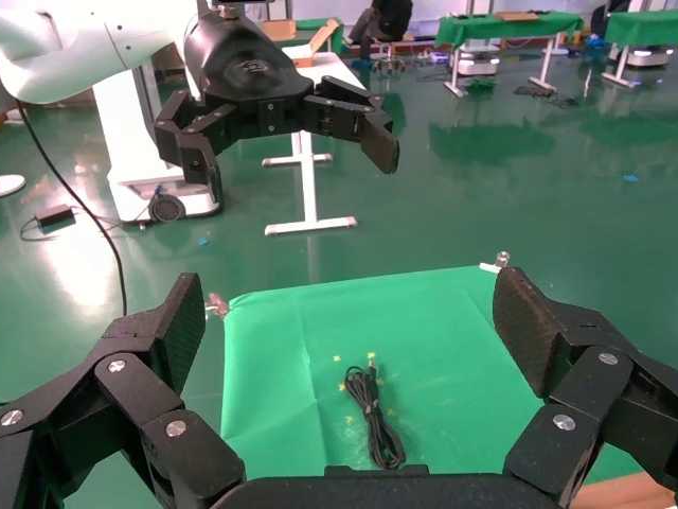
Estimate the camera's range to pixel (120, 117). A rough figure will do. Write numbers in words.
Seven feet.
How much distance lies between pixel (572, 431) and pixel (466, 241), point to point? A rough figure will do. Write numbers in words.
Seven feet.
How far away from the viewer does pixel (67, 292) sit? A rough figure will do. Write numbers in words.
Six feet.
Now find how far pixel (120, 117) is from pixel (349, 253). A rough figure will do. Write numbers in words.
Four feet.
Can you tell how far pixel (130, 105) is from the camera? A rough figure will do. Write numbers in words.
Seven feet.
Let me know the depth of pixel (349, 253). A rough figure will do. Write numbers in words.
Seven feet.
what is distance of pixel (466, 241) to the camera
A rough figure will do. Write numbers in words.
Seven feet.
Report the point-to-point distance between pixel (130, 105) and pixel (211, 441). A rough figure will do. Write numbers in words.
Eight feet.
